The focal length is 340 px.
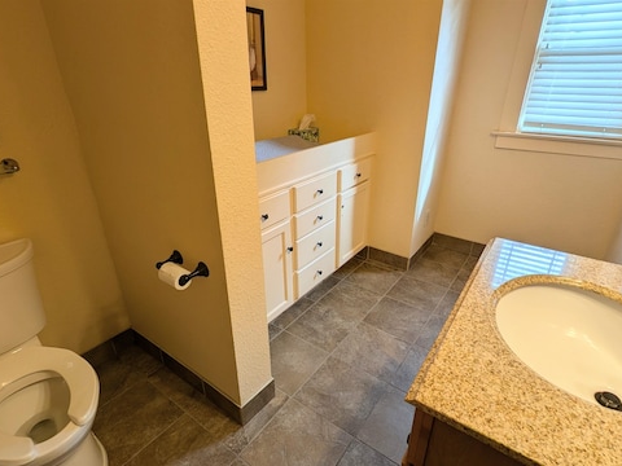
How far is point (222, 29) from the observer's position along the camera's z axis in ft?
2.91

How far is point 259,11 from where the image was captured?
199 cm

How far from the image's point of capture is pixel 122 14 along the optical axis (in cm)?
98

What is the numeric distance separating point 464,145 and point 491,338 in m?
2.12

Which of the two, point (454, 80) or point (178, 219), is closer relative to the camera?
point (178, 219)

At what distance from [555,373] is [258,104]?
2007 mm

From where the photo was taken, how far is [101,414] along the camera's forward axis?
149cm

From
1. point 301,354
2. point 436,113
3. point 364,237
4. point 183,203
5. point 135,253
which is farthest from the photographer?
point 364,237

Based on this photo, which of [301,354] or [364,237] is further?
[364,237]

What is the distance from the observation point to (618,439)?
1.84 feet

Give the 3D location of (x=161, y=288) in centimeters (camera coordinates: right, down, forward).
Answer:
(-63, 23, 146)

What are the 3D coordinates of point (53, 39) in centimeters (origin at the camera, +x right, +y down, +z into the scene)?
(-93, -70, 126)

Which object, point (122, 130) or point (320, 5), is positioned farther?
point (320, 5)

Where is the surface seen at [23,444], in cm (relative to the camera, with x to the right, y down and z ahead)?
(-81, 59, 97)

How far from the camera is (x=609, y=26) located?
1.93 metres

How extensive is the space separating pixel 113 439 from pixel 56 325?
0.56 meters

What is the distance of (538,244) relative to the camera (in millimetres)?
2539

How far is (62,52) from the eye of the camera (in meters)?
1.26

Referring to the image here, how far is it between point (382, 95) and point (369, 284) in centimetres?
125

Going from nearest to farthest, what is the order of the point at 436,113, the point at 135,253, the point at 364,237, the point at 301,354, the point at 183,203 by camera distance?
1. the point at 183,203
2. the point at 135,253
3. the point at 301,354
4. the point at 436,113
5. the point at 364,237

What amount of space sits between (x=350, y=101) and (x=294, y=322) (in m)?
1.50

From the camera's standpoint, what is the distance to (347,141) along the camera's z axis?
2055 millimetres

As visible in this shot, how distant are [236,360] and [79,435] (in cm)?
51
